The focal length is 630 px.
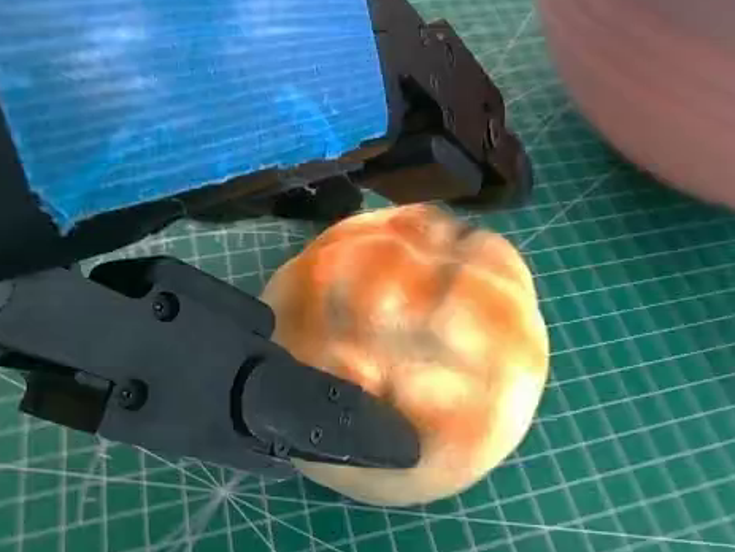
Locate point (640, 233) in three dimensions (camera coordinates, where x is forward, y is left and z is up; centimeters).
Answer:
(21.6, -9.7, 1.5)

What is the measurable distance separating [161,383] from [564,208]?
0.177m

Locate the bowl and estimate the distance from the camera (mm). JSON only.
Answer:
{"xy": [724, 86], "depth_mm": 155}

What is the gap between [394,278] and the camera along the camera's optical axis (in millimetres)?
135

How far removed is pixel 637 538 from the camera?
153mm

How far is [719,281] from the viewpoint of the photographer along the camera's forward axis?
8.06 inches

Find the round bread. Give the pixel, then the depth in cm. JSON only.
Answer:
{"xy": [429, 348], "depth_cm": 13.0}

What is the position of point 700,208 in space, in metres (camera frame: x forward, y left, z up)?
(0.226, -0.124, 0.025)

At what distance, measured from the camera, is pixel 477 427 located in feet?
0.422

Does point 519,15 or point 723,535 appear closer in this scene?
point 723,535

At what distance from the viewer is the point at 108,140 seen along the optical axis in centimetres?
5.8

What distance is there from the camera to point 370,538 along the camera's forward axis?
152 mm

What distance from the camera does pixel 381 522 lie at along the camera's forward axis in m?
0.154

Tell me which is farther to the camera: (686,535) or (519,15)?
(519,15)

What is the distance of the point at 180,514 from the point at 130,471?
0.018 m

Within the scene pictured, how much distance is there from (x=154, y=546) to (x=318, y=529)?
39 millimetres

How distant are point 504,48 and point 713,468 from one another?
0.196m

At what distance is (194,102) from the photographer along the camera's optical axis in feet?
0.208

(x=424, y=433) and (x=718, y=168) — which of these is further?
(x=718, y=168)
